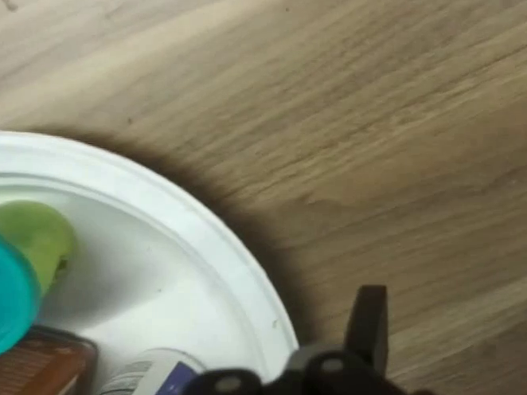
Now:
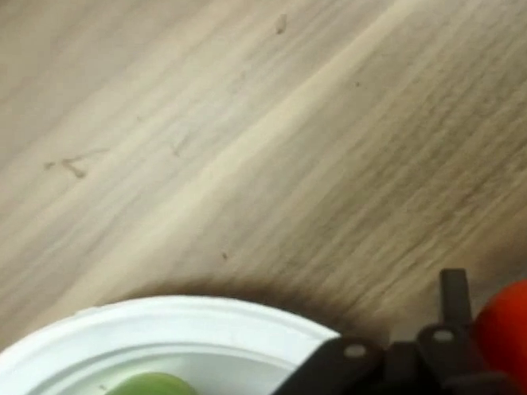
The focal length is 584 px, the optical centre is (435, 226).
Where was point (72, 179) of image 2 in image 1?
[2, 9]
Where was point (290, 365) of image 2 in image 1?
[166, 228]
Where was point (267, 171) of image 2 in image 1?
[187, 58]
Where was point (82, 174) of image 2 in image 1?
[14, 7]
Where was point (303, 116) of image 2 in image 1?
[231, 21]
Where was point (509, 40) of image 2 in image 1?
[421, 15]
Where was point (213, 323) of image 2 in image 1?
[105, 173]
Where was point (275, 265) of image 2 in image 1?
[173, 141]
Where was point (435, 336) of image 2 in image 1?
on the gripper
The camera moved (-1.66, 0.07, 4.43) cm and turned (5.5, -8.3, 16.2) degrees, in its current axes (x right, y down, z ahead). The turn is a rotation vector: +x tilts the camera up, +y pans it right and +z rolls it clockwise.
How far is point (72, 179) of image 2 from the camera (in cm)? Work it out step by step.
Same point in image 1: (2, 9)
Lens distortion: small
Without the rotation = (2, 9) rotated by (-5.5, 8.3, -16.2) degrees = (97, 189)
Shift in x = 97 - 72 = 25 px
Pixels from centre = 97 - 435 = -338 px
Depth = (focal length · move right - pixels from centre · move ahead) / shift = (584 · (-1.66) - (-338) · 4.43) / 25 = (-969.44 - (-1497.34)) / 25 = 527.9 / 25 = 21.1 cm
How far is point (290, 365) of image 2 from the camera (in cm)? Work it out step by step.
Same point in image 1: (166, 228)
Lens distortion: small
Without the rotation = (166, 228) rotated by (-5.5, 8.3, -16.2) degrees = (278, 342)
Shift in y = 342 - 365 = -23 px
Pixels from centre = 342 - 226 = 116 px
Depth = (focal length · move down - pixels from centre · move ahead) / shift = (584 · 0.07 - 116 · 4.43) / (-23) = (40.88 - 513.88) / (-23) = -473 / (-23) = 20.6 cm
